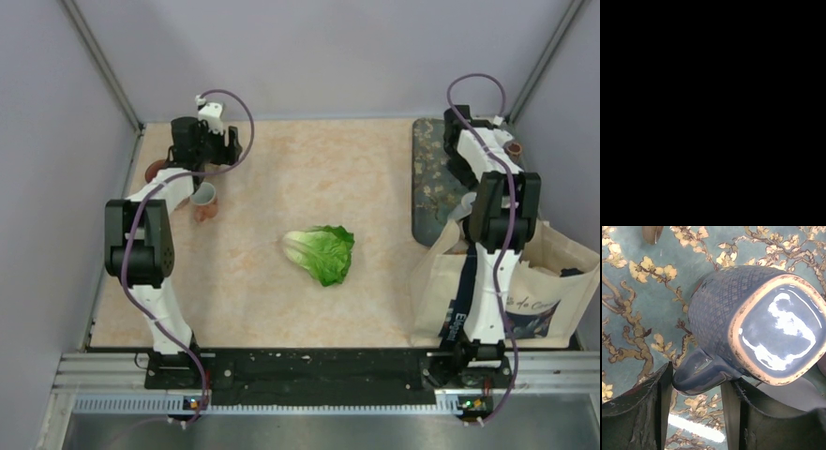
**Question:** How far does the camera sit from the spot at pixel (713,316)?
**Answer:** roughly 10 centimetres

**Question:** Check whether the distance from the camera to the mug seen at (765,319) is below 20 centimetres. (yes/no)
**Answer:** yes

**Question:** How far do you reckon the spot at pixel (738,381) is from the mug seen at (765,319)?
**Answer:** roughly 4 centimetres

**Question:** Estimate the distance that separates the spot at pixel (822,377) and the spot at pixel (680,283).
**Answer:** roughly 16 centimetres

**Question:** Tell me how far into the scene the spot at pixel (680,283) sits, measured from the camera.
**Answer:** roughly 16 centimetres

